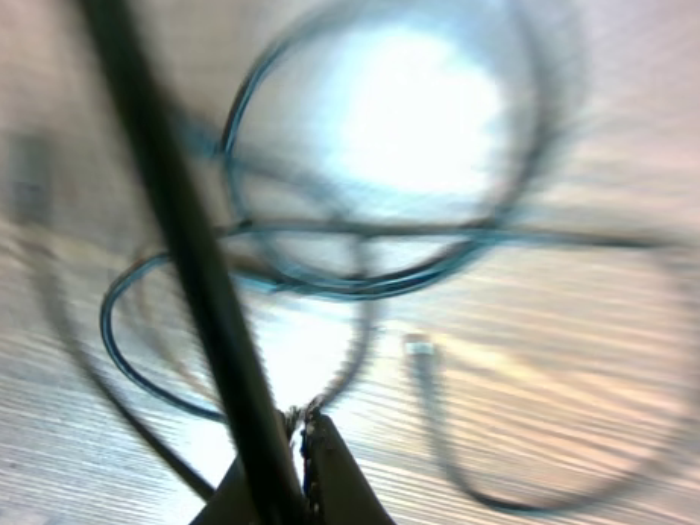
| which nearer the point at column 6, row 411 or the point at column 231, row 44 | The point at column 231, row 44. |
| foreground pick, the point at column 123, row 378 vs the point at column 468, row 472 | The point at column 123, row 378. |
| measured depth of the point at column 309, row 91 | 19.7 centimeters. |
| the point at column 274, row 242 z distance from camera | 21.5 centimeters. |
